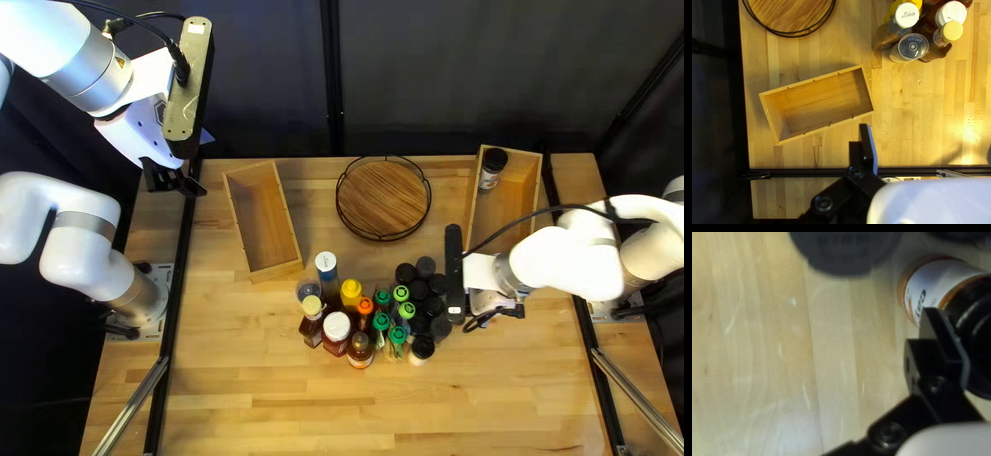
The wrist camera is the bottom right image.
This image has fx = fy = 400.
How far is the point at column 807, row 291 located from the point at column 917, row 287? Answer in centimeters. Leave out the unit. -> 8.1
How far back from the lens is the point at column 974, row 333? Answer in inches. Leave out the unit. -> 5.5
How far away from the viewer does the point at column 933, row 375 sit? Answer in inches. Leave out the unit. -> 5.1
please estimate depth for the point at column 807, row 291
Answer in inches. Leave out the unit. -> 10.1
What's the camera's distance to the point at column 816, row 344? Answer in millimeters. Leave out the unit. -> 270
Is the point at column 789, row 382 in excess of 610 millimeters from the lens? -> No.
